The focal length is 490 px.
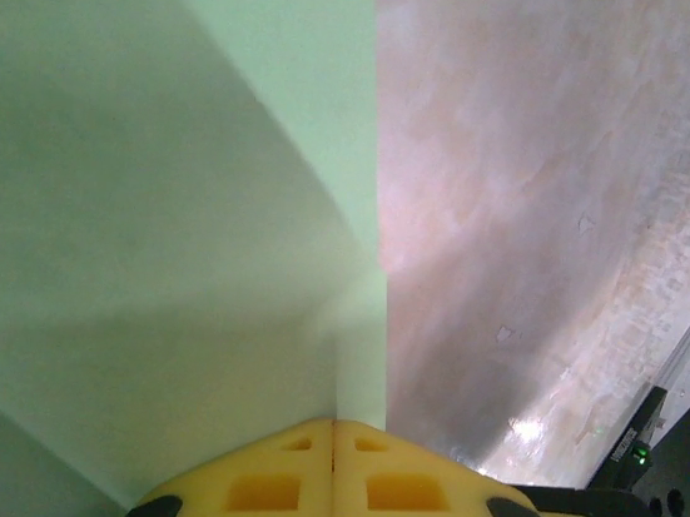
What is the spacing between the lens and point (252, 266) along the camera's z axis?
0.069m

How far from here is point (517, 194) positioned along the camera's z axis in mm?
123

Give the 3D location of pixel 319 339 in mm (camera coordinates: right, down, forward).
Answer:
(-4, 14, 84)

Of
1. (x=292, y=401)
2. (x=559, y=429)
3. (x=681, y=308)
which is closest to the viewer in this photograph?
(x=292, y=401)

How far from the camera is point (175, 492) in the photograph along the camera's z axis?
65 mm

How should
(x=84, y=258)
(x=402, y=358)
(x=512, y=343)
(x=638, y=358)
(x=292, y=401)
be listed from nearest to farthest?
(x=84, y=258), (x=292, y=401), (x=402, y=358), (x=512, y=343), (x=638, y=358)

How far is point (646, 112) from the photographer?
0.179 m

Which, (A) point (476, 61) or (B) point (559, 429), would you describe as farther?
(B) point (559, 429)

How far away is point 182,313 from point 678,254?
34.6cm

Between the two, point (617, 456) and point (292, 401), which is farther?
point (617, 456)

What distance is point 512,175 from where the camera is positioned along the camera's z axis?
4.64 inches

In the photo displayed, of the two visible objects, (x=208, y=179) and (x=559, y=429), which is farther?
(x=559, y=429)

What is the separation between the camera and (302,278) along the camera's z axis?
77 mm

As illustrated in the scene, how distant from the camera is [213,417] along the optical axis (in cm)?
7.1

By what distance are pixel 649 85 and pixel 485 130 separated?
0.107 metres

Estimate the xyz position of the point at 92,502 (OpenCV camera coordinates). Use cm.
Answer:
(-3.2, 3.1, 6.1)

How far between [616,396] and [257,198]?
12.91 inches

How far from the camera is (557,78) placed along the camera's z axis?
119 millimetres

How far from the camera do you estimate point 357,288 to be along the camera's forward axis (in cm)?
8.7

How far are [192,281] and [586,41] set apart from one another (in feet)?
0.382

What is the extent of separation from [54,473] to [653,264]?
29.6cm

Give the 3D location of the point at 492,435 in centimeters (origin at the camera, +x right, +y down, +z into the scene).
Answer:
(4.9, 5.9, 16.4)
